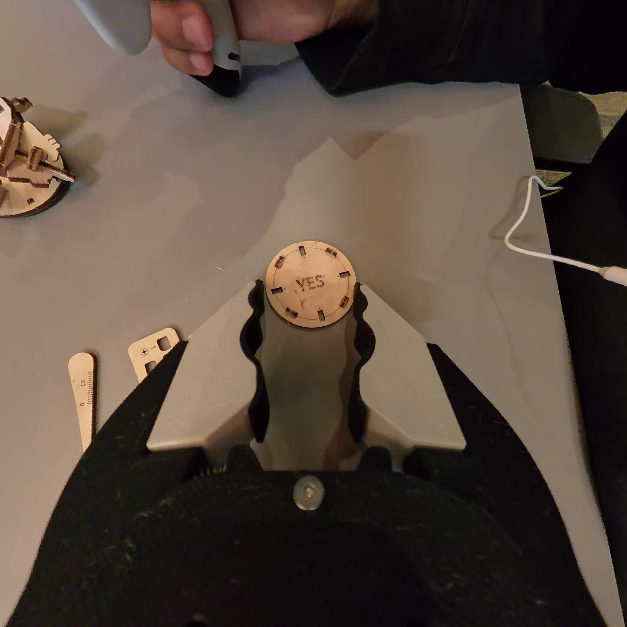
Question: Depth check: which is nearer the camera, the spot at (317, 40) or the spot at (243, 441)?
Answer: spot at (243, 441)

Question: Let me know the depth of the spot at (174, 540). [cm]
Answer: 4.4

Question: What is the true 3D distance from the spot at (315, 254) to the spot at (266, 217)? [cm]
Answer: 4.0

